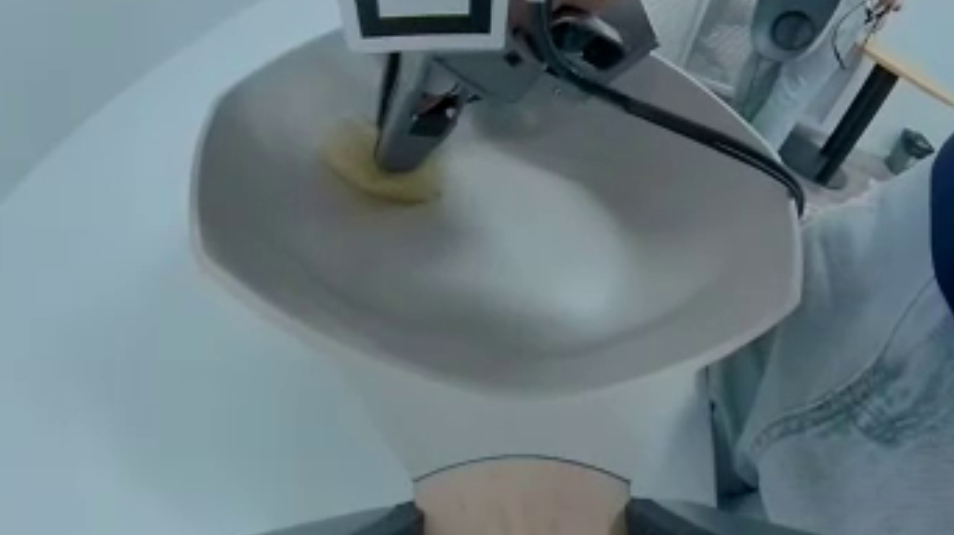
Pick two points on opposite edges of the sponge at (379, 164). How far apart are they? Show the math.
Physical size ~ 8.6 cm
Edge pixels: (326, 136), (437, 196)
Apparent size = sqrt((437 - 326)**2 + (196 - 136)**2) = 126 px
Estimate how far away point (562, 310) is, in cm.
25.1
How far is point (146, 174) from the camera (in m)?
0.290
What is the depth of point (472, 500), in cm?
9.2
